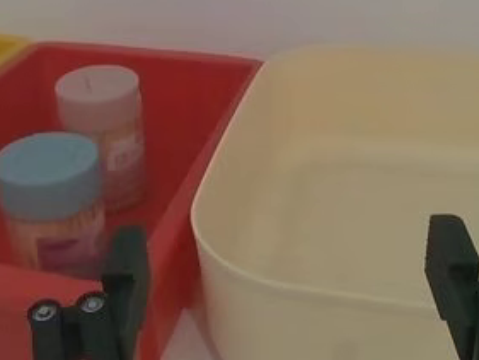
### the pale pink lid at (98, 98) how wide
Measure in cm. Format: JSON
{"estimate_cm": 4.5}

### the depth at the pale pink lid at (98, 98)? Measure in cm. Format: JSON
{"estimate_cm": 38.2}

